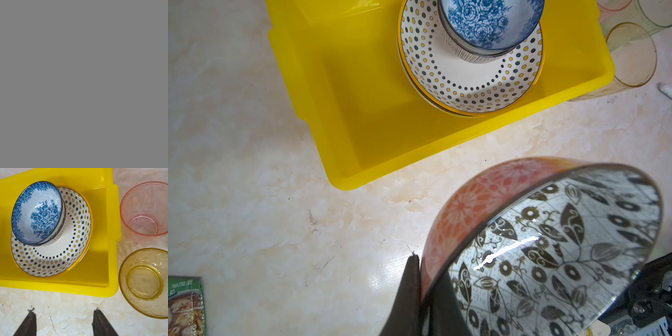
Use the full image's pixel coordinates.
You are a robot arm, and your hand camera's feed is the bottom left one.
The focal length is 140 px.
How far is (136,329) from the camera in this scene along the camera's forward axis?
273 millimetres

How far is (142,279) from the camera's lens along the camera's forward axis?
282mm

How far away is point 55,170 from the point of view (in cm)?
27.6

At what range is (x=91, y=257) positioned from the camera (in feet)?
1.012

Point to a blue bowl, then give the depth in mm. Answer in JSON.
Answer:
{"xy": [37, 213], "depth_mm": 288}

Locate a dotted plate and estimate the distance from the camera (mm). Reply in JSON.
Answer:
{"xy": [54, 259], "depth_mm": 294}

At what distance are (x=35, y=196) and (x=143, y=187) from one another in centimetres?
20.3

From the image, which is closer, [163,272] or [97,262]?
[163,272]

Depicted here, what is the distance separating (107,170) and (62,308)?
0.277 meters

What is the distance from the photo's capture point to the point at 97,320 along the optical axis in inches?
3.51

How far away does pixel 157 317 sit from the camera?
18.8cm

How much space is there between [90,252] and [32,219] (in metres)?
0.149

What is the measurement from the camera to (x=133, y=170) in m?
0.328

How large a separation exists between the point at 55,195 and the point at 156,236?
0.181 m

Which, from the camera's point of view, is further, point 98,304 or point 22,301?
point 22,301

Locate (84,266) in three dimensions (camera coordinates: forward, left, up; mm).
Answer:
(308, 1, -29)

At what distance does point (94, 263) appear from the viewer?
304 millimetres

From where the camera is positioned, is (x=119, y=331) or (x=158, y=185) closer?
(x=158, y=185)

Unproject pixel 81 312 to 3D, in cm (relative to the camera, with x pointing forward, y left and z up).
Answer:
(29.8, 0.8, -11.9)
